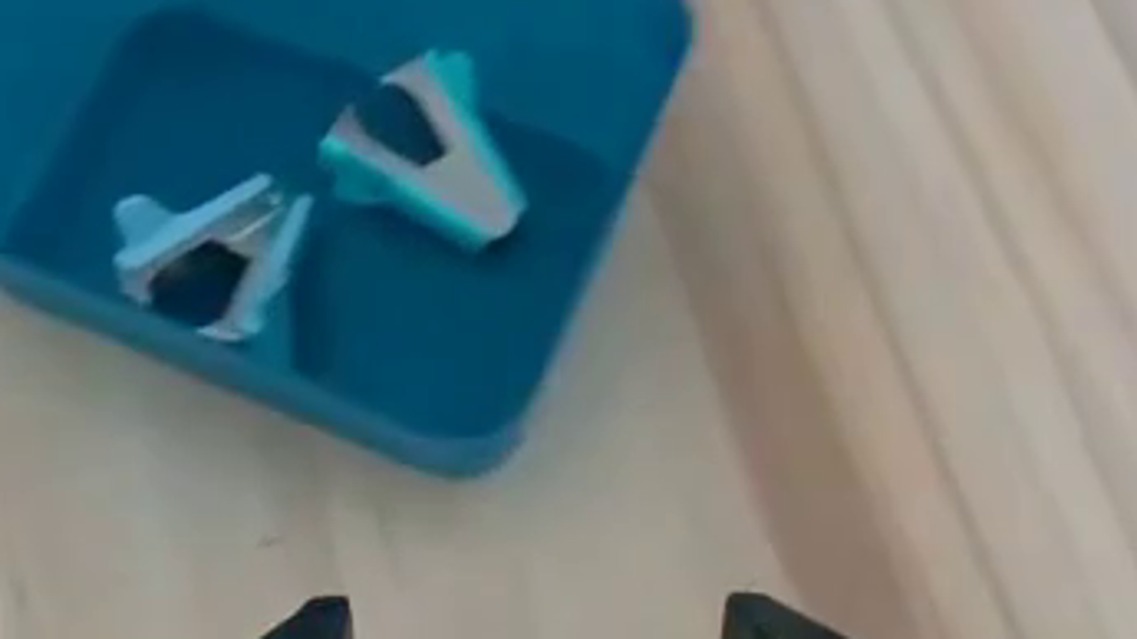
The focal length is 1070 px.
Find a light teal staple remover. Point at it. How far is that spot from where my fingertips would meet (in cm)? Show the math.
Where the fingertips would meet: at (549, 638), depth ≈ 10.9 cm
Light teal staple remover: at (459, 192), depth ≈ 29.2 cm
Ahead = object depth − fingertip depth = 29.2 − 10.9 = 18.3 cm
Right of the fingertips ≈ -0.7 cm
Down from the fingertips ≈ -9.1 cm
Straight-line distance = √(ahead² + right² + down²) = √(18.3² + (-0.7)² + (-9.1)²) = 20.4 cm
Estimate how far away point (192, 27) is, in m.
0.331
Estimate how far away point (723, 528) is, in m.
0.278
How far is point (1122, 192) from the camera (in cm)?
29.5
